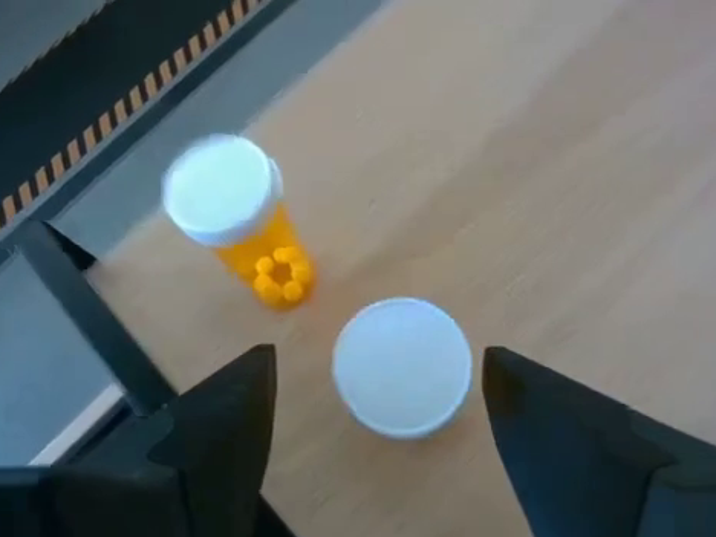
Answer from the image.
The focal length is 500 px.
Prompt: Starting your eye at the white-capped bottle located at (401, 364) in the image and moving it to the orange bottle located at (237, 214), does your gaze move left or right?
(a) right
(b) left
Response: b

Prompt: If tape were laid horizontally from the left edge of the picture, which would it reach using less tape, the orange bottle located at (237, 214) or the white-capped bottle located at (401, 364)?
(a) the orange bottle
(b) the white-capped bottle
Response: a

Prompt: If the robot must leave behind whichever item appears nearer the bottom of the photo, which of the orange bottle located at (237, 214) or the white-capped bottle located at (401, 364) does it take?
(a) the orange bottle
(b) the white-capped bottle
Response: a

